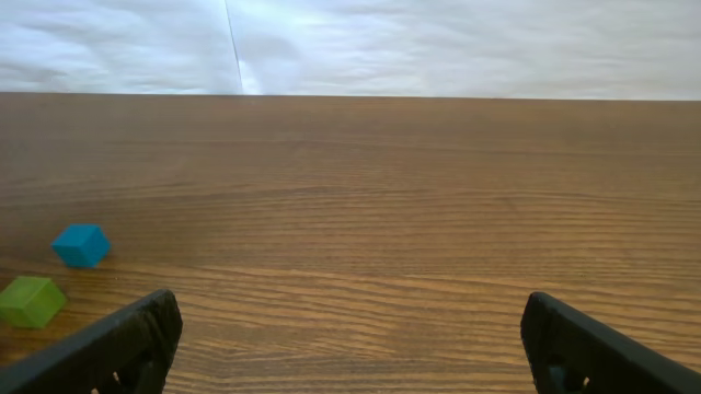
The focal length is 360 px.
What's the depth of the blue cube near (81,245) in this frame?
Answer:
29.9 cm.
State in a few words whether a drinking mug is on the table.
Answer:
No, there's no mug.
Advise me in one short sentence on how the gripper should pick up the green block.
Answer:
Close the jaws gently on two opposite flat sides, then lift it straight up.
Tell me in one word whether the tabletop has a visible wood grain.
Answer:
Yes
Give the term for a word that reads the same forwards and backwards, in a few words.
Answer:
A palindrome
